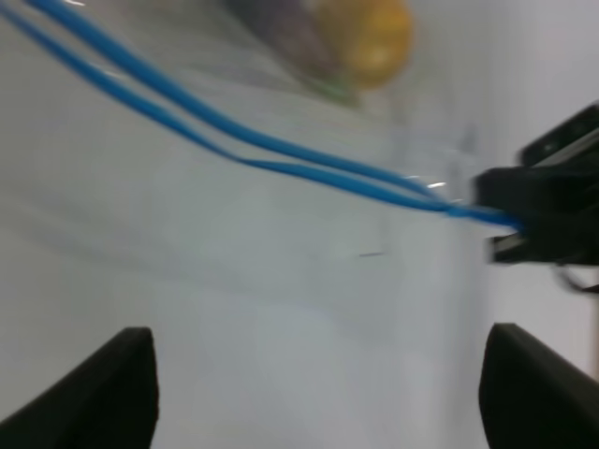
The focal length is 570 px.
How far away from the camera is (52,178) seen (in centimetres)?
31.3

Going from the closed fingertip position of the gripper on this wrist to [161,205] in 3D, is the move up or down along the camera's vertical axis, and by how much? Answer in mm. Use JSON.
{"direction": "up", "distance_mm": 44}

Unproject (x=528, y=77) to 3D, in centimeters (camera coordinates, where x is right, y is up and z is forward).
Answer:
(26.0, 17.6, 66.7)

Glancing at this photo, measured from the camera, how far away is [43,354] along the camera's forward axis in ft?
1.023

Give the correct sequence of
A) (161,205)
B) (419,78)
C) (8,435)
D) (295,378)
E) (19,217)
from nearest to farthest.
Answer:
(8,435), (19,217), (161,205), (295,378), (419,78)

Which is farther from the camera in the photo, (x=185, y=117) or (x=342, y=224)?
(x=342, y=224)

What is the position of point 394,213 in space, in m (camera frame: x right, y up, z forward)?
(0.080, 0.013, 0.508)

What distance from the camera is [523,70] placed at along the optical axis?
2.165 ft

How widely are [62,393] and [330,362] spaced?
0.380 meters

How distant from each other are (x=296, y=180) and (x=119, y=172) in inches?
5.45

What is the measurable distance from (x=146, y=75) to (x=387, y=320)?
28.9cm

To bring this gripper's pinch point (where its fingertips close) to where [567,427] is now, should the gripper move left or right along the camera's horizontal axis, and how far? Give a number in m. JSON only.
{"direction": "right", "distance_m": 0.038}

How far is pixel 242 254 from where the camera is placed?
39.8 cm

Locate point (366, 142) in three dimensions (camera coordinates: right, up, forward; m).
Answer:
(0.052, 0.072, 0.480)

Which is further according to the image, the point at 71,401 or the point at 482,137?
the point at 482,137

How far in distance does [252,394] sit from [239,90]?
0.214 metres

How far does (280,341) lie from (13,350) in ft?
0.599

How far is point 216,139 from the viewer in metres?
0.381

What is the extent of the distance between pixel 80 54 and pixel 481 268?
45.2cm

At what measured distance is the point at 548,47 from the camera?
2.304ft

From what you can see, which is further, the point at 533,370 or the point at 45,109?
the point at 45,109

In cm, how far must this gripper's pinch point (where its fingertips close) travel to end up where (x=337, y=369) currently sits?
35.1

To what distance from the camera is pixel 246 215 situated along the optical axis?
1.310 feet

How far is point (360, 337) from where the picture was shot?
0.481 meters

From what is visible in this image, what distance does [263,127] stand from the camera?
1.335ft

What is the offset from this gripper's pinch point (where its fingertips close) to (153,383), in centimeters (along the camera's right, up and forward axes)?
(-3.6, -0.3, -0.2)

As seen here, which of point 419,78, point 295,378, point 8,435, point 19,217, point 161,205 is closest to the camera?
point 8,435
